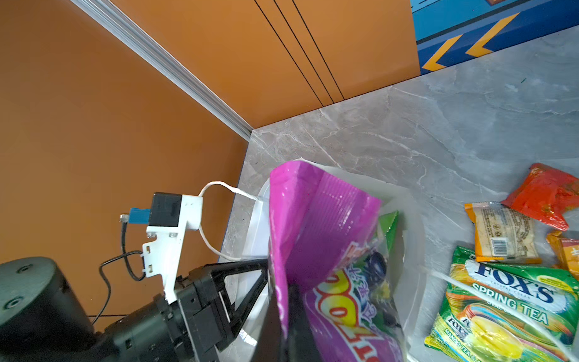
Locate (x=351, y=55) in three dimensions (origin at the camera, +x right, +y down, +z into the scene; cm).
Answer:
(15.6, -29.7, 53.2)

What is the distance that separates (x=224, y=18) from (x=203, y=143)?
36.2 centimetres

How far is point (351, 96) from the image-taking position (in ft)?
2.112

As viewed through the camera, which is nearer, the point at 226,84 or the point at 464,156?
the point at 464,156

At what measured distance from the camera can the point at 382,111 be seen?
0.548 m

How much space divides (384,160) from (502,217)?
21.7cm

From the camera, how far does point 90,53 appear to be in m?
0.493

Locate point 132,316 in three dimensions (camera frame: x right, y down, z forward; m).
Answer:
(-0.132, 0.106, 0.178)

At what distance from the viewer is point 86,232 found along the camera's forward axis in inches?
18.61

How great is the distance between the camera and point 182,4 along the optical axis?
48.2 centimetres

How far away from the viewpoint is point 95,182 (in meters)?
0.490

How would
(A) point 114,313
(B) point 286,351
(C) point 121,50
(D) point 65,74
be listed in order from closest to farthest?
1. (B) point 286,351
2. (D) point 65,74
3. (A) point 114,313
4. (C) point 121,50

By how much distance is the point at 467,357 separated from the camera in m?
0.300

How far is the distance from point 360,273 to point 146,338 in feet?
0.563

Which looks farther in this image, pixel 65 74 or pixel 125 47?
pixel 125 47

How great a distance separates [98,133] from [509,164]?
85.0 cm

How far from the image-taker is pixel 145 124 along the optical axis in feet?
1.907

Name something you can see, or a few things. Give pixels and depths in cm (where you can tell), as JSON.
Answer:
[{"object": "red packet", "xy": [546, 194]}, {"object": "orange packet", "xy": [501, 233], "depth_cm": 32.2}]
